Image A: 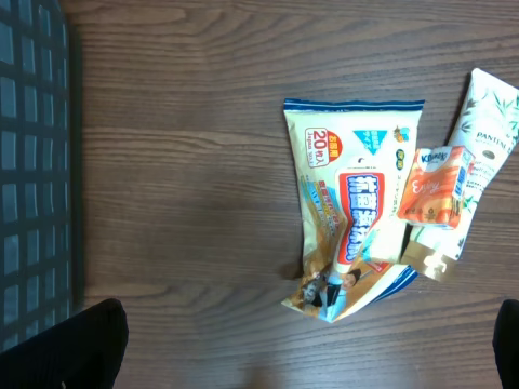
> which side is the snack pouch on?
Right
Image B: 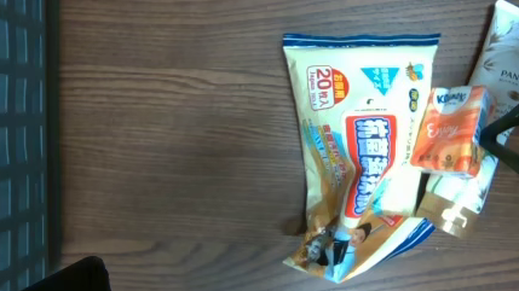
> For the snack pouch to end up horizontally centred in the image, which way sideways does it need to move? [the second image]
Left
